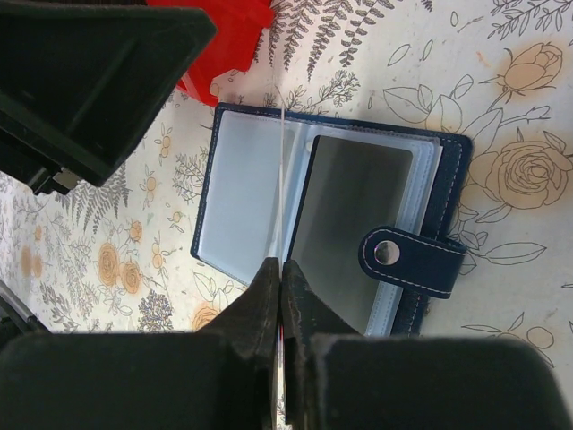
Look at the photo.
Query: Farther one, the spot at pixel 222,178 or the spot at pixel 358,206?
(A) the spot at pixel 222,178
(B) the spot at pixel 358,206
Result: (A)
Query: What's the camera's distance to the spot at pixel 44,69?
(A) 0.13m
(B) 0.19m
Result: (A)
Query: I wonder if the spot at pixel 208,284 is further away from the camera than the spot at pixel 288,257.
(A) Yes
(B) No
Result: (A)
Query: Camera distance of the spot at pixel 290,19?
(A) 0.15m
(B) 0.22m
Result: (B)
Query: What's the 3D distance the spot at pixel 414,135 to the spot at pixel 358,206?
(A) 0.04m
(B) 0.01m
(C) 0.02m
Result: (A)
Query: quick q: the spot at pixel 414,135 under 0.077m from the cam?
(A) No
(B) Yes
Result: (A)
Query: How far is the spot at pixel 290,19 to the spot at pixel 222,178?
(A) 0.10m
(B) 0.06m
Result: (A)
